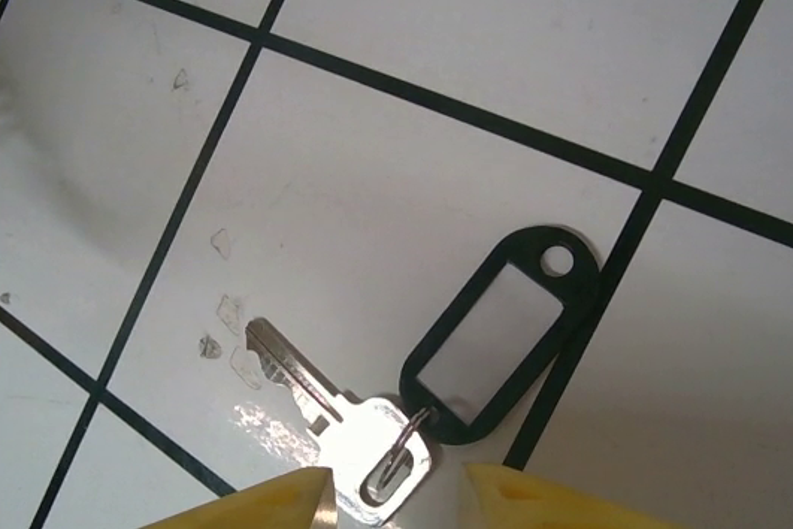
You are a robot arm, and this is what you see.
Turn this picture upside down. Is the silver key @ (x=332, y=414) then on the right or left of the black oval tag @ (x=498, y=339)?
right

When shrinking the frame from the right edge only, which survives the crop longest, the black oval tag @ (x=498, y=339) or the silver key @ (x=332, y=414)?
the silver key

